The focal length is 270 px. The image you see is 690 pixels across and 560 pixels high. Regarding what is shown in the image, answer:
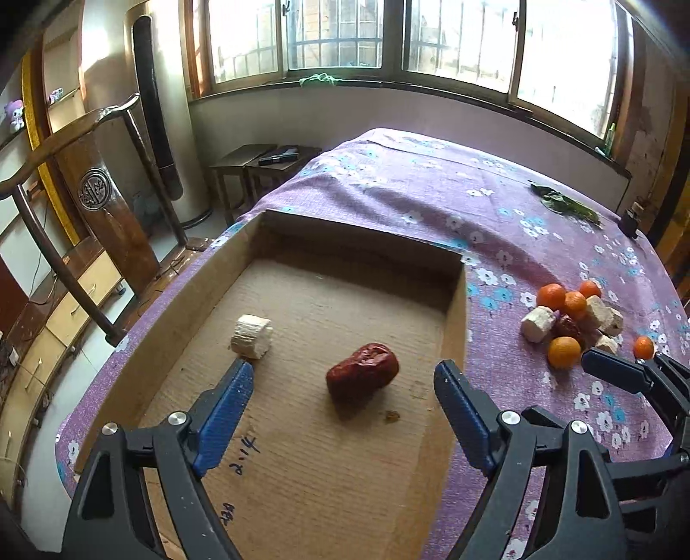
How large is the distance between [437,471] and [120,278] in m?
1.781

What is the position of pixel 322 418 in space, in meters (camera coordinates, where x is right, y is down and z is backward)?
(-0.015, 0.084, -0.160)

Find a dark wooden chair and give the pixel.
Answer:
(93, 203)

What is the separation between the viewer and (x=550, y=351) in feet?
0.593

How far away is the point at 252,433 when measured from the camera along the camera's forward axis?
0.485 feet

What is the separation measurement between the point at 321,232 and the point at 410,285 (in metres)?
0.102

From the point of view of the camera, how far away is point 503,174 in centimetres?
47.7

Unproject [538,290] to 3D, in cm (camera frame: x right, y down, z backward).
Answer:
(20.2, 0.0, -22.3)

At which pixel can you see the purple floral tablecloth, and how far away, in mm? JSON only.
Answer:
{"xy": [431, 188], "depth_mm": 388}

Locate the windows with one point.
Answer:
(337, 33)

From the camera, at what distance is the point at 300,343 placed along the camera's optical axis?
0.197m

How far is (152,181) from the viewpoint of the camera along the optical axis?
1.800 ft

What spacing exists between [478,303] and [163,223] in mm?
2186

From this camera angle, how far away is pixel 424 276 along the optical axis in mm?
251

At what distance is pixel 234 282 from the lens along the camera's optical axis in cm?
23.8

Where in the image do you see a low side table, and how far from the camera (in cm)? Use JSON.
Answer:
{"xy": [258, 162], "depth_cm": 117.3}

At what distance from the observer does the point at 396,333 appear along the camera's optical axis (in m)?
0.209

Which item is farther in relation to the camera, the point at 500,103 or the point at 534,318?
the point at 500,103

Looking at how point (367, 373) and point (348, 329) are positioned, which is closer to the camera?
point (367, 373)

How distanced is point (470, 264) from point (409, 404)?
17.8 centimetres

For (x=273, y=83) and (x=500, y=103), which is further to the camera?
(x=273, y=83)
